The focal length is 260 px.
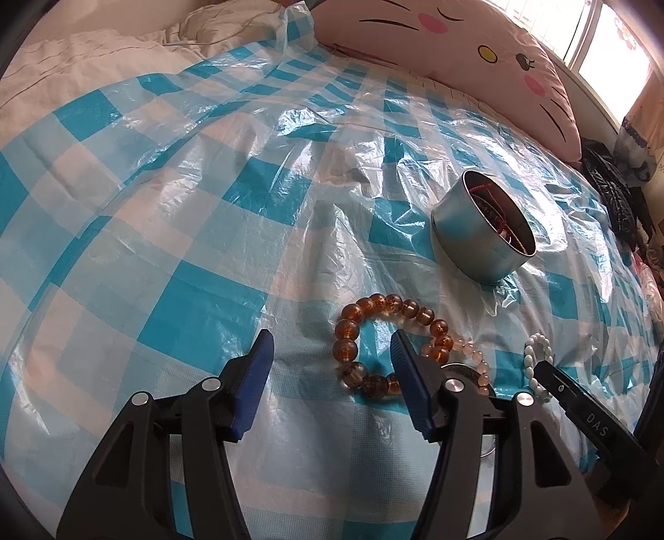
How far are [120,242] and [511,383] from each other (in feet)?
0.897

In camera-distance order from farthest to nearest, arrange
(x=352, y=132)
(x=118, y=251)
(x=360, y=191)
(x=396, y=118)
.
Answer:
(x=396, y=118), (x=352, y=132), (x=360, y=191), (x=118, y=251)

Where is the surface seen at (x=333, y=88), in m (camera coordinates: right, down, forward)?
(0.007, -0.332, 0.381)

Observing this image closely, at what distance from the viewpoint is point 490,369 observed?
0.144m

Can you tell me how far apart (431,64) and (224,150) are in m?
0.770

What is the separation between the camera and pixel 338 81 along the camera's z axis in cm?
42.5

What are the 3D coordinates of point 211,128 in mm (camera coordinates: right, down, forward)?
(-108, -130, 190)

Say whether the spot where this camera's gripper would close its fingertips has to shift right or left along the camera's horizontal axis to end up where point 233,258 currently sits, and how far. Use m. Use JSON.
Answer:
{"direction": "left", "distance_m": 0.058}

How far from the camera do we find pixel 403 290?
0.161 meters

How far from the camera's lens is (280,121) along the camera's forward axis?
0.235 m

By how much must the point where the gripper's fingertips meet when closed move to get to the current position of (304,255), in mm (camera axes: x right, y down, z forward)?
(-16, -45, 30)

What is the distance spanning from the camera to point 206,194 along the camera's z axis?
161mm

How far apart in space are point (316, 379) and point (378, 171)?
188 mm

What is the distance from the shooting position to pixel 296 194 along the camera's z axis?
0.625ft

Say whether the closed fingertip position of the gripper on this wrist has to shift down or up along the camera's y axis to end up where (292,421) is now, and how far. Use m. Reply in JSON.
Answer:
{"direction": "down", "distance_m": 0.031}

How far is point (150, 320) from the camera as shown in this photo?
106 millimetres

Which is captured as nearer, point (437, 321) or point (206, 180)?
point (437, 321)

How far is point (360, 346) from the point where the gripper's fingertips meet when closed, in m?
0.017

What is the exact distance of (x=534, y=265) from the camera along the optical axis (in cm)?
22.1

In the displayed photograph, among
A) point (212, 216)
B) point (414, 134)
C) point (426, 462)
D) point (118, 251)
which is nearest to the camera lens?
point (426, 462)

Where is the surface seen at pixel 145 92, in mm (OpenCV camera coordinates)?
(-188, -182, 160)

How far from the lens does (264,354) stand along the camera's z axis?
0.101 meters

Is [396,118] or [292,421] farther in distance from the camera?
[396,118]

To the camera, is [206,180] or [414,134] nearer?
[206,180]

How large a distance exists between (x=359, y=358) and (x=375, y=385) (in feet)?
0.055

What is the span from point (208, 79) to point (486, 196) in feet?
1.234

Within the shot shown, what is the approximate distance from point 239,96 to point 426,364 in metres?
0.348
